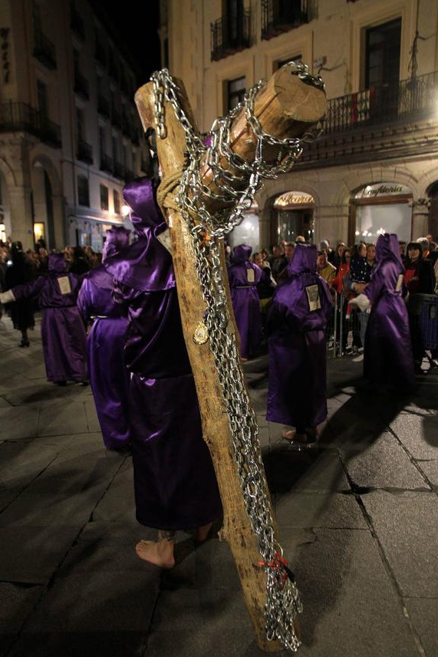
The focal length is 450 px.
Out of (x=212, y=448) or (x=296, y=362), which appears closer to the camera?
(x=212, y=448)

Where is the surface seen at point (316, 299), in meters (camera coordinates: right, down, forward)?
(0.92, -0.27, 4.20)

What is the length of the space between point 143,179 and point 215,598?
2209mm

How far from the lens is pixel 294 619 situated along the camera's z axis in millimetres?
1898

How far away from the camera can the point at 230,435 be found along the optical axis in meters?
1.75

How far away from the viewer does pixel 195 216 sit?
166cm

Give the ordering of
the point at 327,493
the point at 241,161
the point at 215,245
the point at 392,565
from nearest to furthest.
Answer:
the point at 241,161
the point at 215,245
the point at 392,565
the point at 327,493

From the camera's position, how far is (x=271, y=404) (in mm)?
4398

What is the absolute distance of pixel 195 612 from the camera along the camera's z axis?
2199 millimetres

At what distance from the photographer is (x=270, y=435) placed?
445 cm

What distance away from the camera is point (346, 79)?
552 inches

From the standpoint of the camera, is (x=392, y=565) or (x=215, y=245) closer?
(x=215, y=245)

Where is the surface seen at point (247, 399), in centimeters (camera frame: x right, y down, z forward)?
(11, 29, 180)

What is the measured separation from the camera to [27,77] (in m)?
19.7

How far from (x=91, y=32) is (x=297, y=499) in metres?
31.4

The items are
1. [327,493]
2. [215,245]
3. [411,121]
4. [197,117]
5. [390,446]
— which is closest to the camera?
[215,245]

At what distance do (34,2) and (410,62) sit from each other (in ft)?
56.9

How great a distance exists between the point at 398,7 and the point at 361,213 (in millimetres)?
5751

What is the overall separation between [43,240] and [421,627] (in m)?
20.9

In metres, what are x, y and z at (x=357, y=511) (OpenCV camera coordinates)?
(0.95, 1.26, 3.06)

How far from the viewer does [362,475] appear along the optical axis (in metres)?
3.58

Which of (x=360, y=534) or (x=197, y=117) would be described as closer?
(x=360, y=534)

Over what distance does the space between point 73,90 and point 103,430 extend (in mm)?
25222
